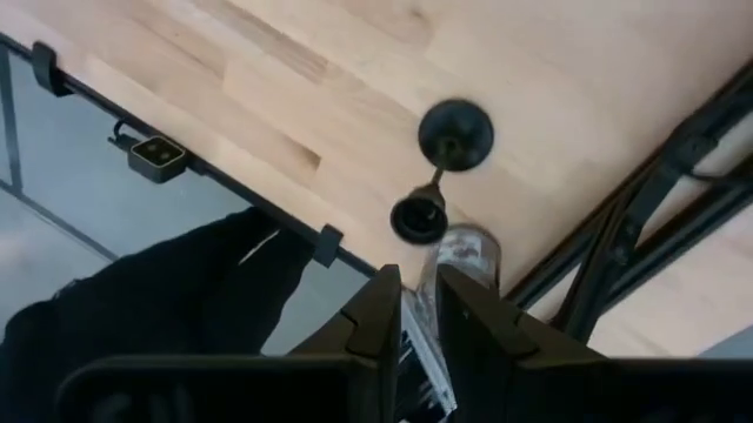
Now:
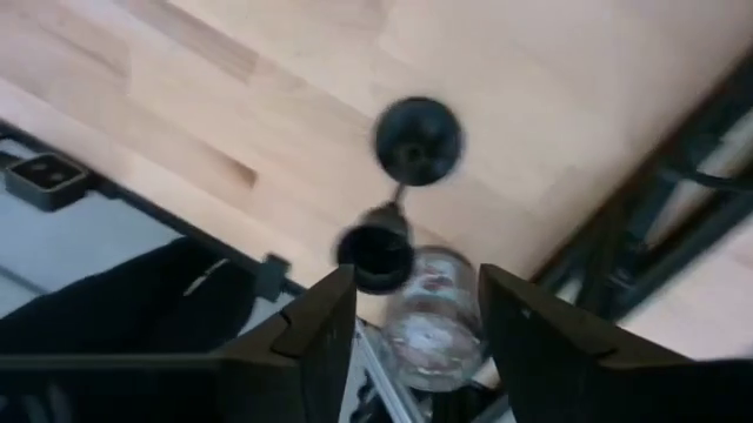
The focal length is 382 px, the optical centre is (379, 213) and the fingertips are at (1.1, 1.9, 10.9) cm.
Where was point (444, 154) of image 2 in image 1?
[476, 147]
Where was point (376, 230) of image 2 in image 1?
[421, 201]
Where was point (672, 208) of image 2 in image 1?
[671, 201]
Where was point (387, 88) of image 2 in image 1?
[433, 92]
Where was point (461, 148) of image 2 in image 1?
[491, 142]
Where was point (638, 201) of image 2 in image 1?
[638, 192]
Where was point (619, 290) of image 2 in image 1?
[616, 267]
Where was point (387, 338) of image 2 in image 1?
[422, 296]
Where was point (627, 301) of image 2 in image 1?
[624, 277]
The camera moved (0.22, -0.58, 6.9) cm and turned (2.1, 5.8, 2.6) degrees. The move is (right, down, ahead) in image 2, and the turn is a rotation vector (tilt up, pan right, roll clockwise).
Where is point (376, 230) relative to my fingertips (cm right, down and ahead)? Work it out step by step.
Same point in image 1: (421, 201)
Lens distortion: small
With the camera's turn undone = (421, 201) rotated by (-2.1, -5.8, -2.6) degrees = (382, 214)
Shift in y = 214 - 230 = -16 px
Pixels from centre = 214 - 213 = 1 px
Depth = (focal length · move down - pixels from centre · move ahead) / shift = (382 · (-0.58) - 1 · 6.9) / (-16) = (-221.56 - 6.9) / (-16) = -228.46 / (-16) = 14.3 cm
Right of the camera = (x - centre x) · depth / focal length = (376 - 379) · 14.3 / 382 = -0.1 cm
Down from the camera = (y - centre y) · depth / focal length = (230 - 213) · 14.3 / 382 = 0.6 cm
Offset = (right, down, depth) - fingertips = (-0.1, 0.6, 14.3) - (1.1, 1.9, 10.9) = (-1.2, -1.3, 3.4) cm
Is that point where the fingertips would close? no
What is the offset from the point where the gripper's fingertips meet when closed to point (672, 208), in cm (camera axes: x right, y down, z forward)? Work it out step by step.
Same point in image 1: (671, 201)
Lens distortion: small
With the camera's turn undone = (671, 201) rotated by (-2.1, -5.8, -2.6) degrees = (613, 204)
Shift in x = 613 - 672 = -59 px
Pixels from centre = 613 - 379 = 234 px
Depth = (focal length · move right - pixels from centre · move ahead) / shift = (382 · 0.22 - 234 · 6.9) / (-59) = (84.04 - 1614.6) / (-59) = -1530.56 / (-59) = 25.9 cm
Right of the camera ≈ 20.2 cm
Down from the camera ≈ -0.4 cm
Offset = (right, down, depth) - fingertips = (20.2, -0.4, 25.9) - (1.1, 1.9, 10.9) = (19.1, -2.3, 15.0) cm
Is that point where the fingertips would close? no
